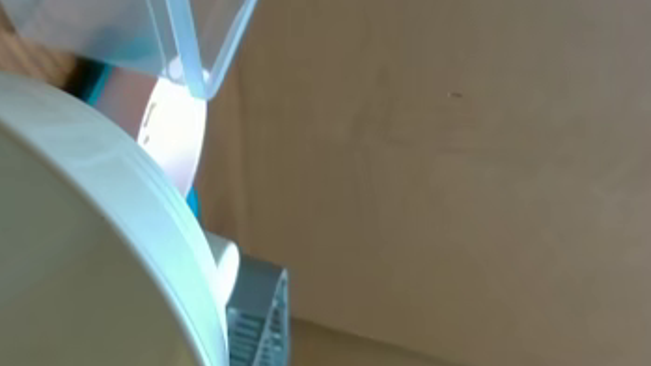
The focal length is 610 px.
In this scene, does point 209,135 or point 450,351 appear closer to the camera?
point 209,135

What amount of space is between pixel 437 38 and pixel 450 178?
0.226 metres

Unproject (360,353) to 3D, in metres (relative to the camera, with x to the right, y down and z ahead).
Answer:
(0.071, 0.359, 1.294)

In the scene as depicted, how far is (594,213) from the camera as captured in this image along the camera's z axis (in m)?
0.780

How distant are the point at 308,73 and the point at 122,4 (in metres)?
0.469

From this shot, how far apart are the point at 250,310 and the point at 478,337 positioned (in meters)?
0.601

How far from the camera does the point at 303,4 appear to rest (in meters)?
0.608

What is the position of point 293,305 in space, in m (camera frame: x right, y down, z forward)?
(-0.067, 0.250, 1.244)

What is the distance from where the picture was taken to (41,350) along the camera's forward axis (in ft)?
0.373

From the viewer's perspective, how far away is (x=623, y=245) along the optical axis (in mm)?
821

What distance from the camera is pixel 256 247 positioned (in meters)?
1.064

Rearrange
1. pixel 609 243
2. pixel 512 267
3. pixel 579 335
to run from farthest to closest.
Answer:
pixel 579 335 → pixel 512 267 → pixel 609 243

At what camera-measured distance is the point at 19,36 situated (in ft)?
0.896

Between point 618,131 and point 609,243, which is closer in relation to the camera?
point 618,131

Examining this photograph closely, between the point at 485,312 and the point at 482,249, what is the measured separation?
0.210 m

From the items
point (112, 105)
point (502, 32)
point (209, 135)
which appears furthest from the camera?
point (209, 135)

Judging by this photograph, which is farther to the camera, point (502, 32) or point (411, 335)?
point (411, 335)

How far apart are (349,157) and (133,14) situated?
58.3 cm

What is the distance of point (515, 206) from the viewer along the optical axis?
802mm

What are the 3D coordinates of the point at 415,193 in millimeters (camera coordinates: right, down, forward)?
(114, 14, 829)

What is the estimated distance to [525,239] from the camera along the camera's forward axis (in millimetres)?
861

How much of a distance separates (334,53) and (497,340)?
2.345ft

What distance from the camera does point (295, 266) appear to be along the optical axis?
3.580 feet
